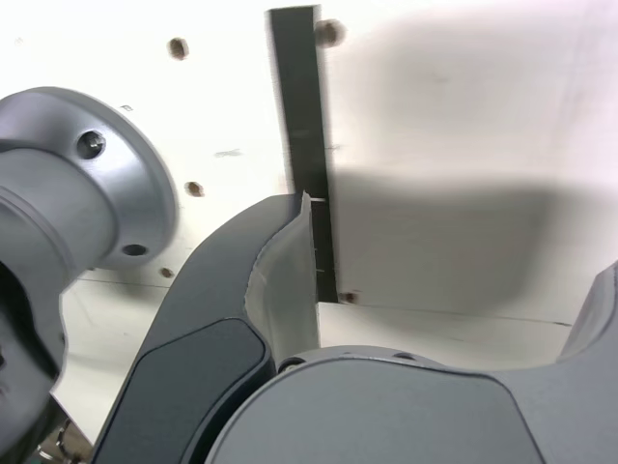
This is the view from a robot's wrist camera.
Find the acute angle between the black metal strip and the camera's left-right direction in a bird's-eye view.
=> 84 degrees.
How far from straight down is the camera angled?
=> 37 degrees.
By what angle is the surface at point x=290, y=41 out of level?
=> 1 degree.
